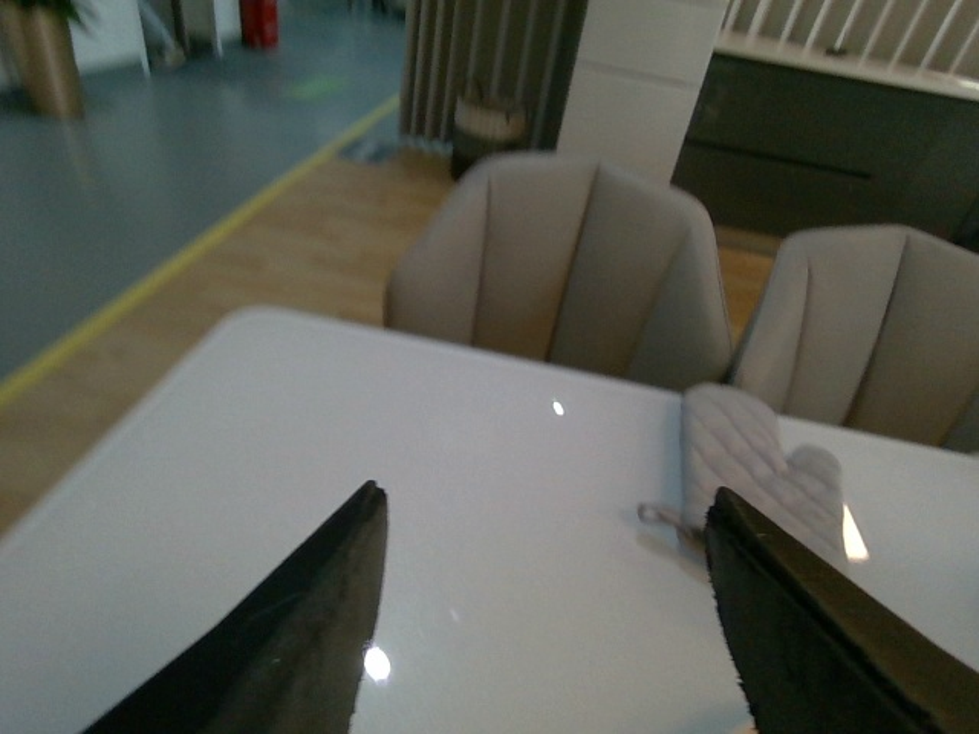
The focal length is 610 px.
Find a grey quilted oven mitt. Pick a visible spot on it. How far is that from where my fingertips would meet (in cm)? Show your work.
Where the fingertips would meet: pixel (541, 503), depth ~ 10.2 cm
Grey quilted oven mitt: pixel (731, 450), depth ~ 60.0 cm
Forward = object depth - fingertip depth = 60.0 - 10.2 = 49.8 cm
Right of the fingertips ~ 23.1 cm
Down from the fingertips ~ 5.3 cm
Total distance = sqrt(forward**2 + right**2 + down**2) = sqrt(49.8**2 + 23.1**2 + 5.3**2) = 55.2 cm
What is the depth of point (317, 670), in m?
0.075
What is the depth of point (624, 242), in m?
0.785
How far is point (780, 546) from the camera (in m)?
0.080
